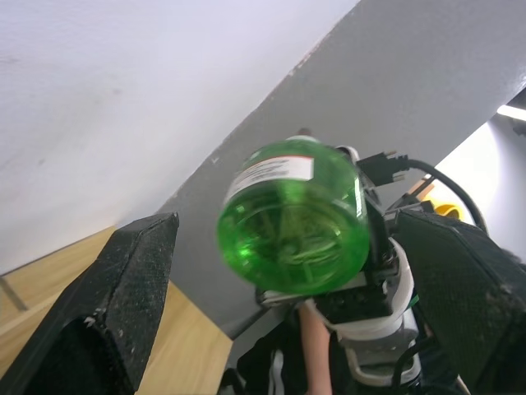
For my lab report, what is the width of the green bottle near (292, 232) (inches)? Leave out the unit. 2.2
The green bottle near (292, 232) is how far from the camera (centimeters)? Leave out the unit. 12.4
